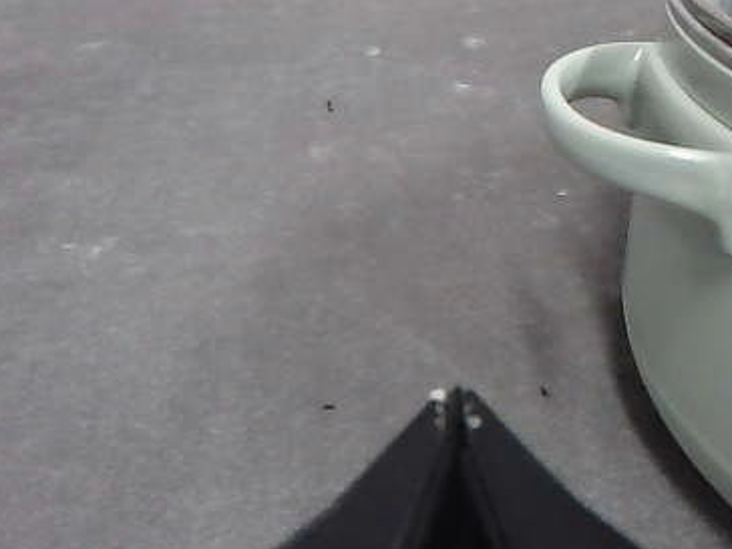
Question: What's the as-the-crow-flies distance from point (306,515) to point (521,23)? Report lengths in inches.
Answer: 16.3in

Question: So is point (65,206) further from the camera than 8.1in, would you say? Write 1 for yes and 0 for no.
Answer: 1

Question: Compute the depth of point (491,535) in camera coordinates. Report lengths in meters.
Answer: 0.091m

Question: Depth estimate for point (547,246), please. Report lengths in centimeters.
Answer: 38.2cm

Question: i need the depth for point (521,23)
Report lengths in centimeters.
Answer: 59.7cm

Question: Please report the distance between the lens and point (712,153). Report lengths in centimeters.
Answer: 19.6cm

